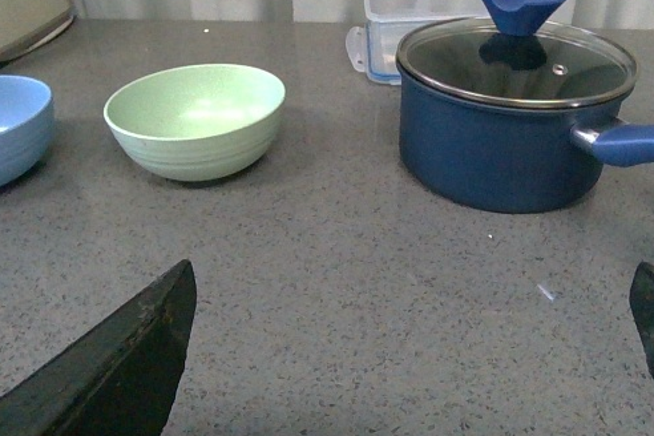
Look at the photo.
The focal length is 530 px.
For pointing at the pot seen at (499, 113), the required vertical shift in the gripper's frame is down.
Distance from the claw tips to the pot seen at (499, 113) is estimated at 24.6 centimeters.
